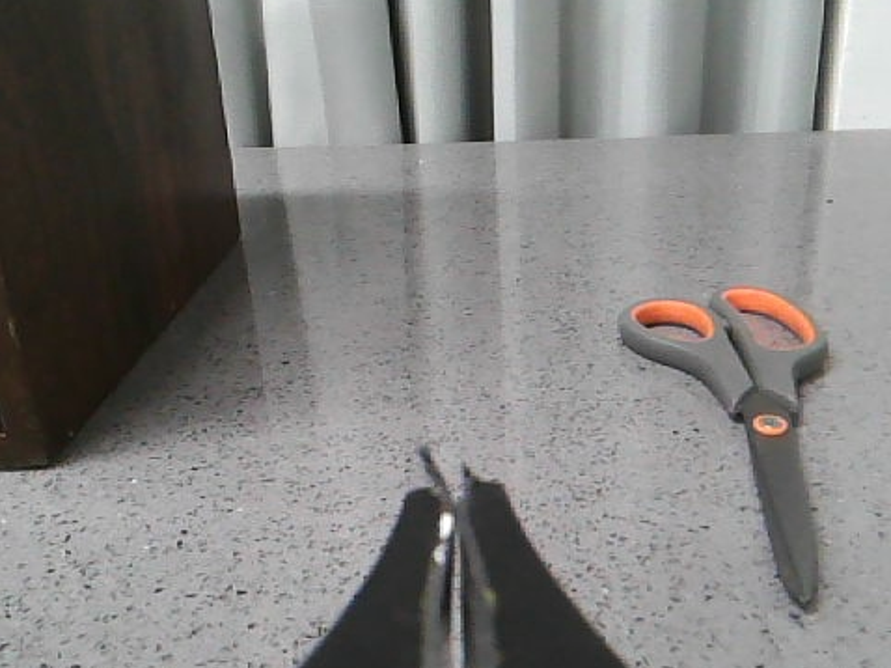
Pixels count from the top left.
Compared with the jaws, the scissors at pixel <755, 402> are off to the right.
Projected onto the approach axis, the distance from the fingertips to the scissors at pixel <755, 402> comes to 186mm.
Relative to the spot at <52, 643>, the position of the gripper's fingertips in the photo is higher.
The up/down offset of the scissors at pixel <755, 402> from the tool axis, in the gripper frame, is 73mm down.
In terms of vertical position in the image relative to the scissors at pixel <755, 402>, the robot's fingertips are further down.
